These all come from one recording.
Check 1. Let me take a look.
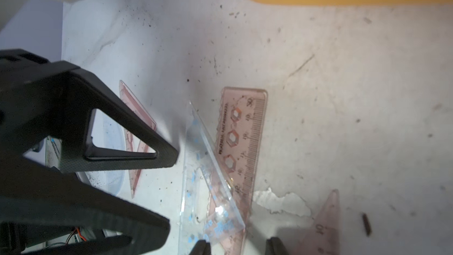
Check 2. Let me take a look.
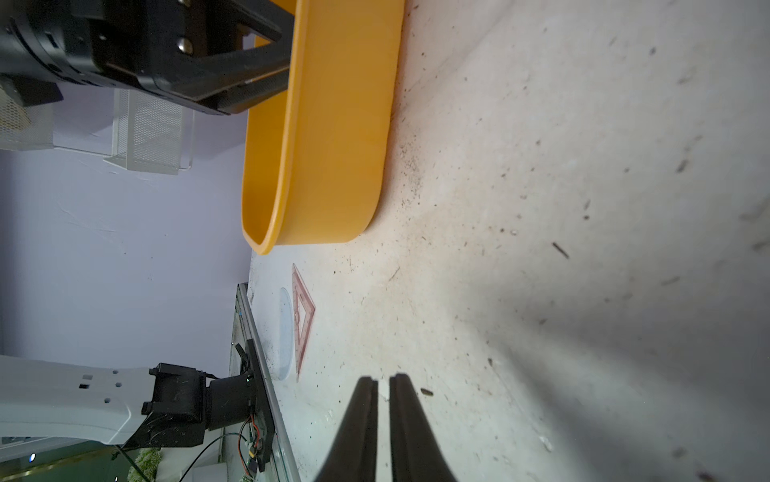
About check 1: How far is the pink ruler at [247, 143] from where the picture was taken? 105 mm
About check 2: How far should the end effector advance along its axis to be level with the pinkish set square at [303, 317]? 160 mm
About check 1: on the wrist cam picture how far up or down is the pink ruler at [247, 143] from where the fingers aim 42 mm up
